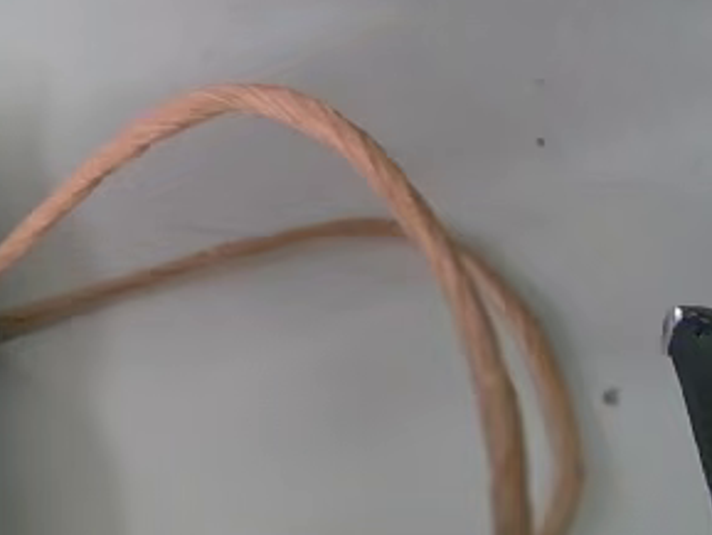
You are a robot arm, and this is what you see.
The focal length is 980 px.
The nearer to the camera, of the point at (570, 494) and the point at (346, 302), is the point at (570, 494).
Straight-line distance, the point at (570, 494) to the point at (346, 302): 4.7 cm.
As far as I can tell, the point at (158, 504) is 13.9 cm from the camera.
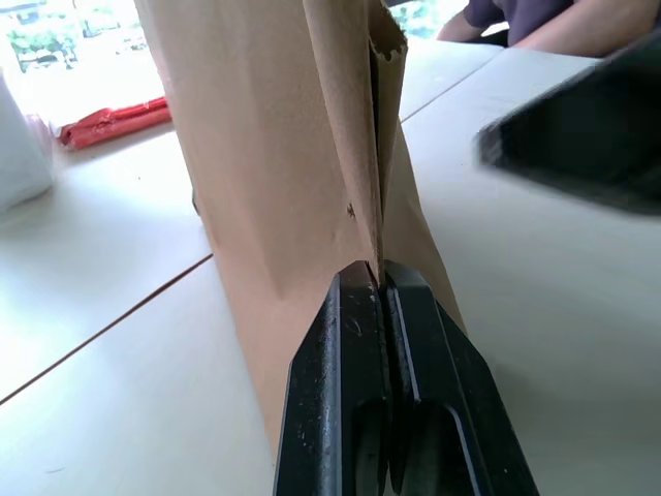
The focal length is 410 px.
The nearer to the camera, of the point at (288, 413) and the point at (68, 442), is the point at (288, 413).
Straight-line distance, the point at (137, 132) to the point at (253, 242): 31.7 cm.
As far as I can tell, the point at (352, 18) is 6.3 cm from the camera.
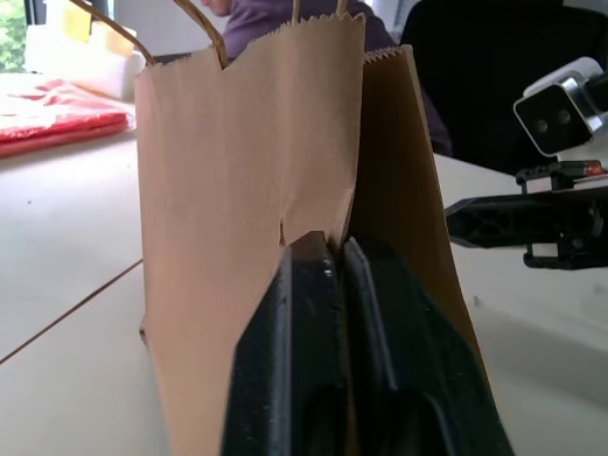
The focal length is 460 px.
The nearer to the camera, of the point at (242, 372) and the point at (13, 296), is the point at (242, 372).
Straight-line distance, the point at (13, 296) to the point at (242, 372): 28.6 cm.
As far as I can tell, the point at (78, 62) is 62.5 cm from the camera.
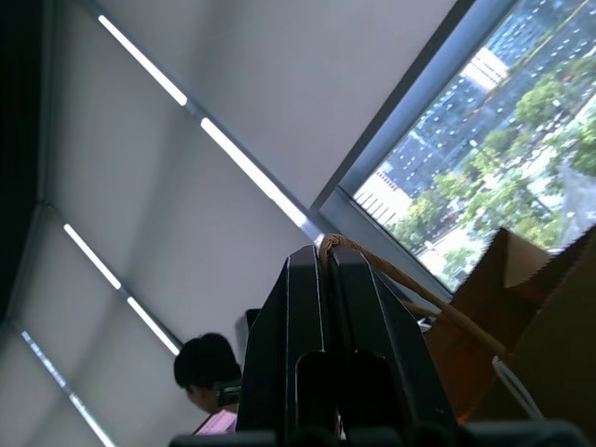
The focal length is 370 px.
Straight-line distance, the point at (262, 331) to the point at (303, 318): 0.9 cm.
As far as I can tell, the point at (397, 333) is 6.7 cm from the camera.
